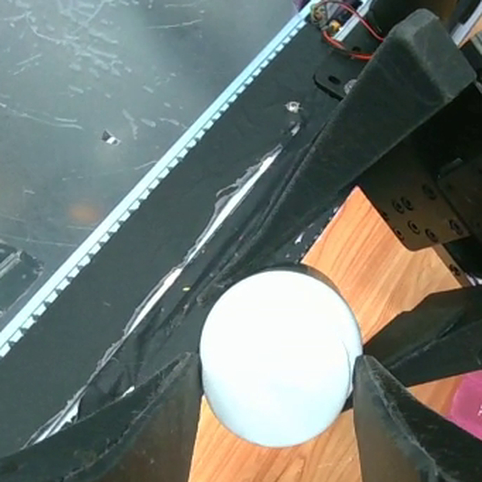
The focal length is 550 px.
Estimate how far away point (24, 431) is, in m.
0.330
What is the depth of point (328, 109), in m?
0.437
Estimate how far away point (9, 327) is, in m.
0.352
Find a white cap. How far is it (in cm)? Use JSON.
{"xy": [280, 338], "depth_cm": 14.4}
